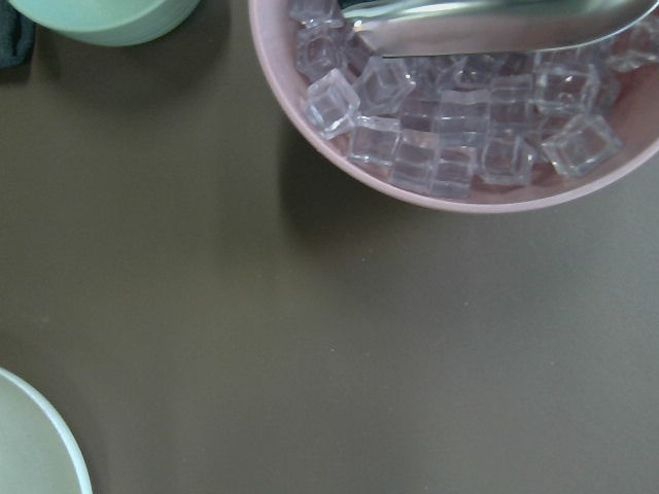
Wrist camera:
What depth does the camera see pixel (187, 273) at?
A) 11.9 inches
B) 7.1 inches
A)
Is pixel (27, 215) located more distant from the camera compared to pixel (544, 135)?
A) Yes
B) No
A)
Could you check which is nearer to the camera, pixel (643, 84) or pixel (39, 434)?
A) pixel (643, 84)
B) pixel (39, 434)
A)
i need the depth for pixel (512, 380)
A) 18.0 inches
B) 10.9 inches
B)
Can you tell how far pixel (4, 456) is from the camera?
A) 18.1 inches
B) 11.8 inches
B)
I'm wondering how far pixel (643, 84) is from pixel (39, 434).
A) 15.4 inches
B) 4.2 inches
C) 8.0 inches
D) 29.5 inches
A)
